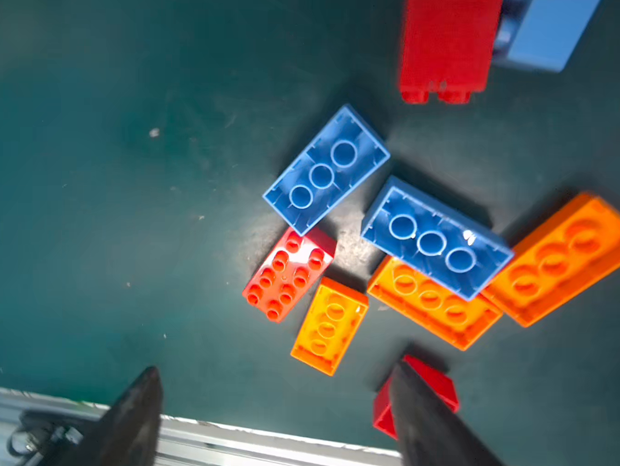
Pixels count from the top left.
> A curtain is raised over the photo from its bottom edge. Which of the red lego at (x=290, y=271) or the small red plastic brick at (x=453, y=6) gets covered first?
The red lego.
> Ranked by vertical place in the image, with rank 1 nearest the top edge, which of the small red plastic brick at (x=453, y=6) or the red lego at (x=290, y=271) has the higher-numbered rank?
The red lego.
> After turning the printed photo 180 degrees, which side of the red lego at (x=290, y=271) is the small red plastic brick at (x=453, y=6) on, right or left?
Left.
> Is there more horizontal room between the small red plastic brick at (x=453, y=6) and the right edge of the photo than between it and the left edge?
No.
